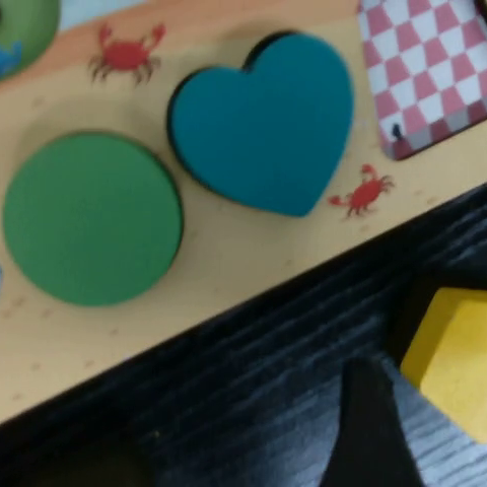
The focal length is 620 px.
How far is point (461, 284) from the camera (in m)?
0.154
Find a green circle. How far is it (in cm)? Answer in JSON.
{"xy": [92, 218], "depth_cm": 12.3}
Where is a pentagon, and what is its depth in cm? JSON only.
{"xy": [483, 360], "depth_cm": 14.4}
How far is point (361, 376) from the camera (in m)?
0.102
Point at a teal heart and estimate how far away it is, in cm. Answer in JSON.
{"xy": [265, 122], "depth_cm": 12.5}
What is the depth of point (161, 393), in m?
0.147
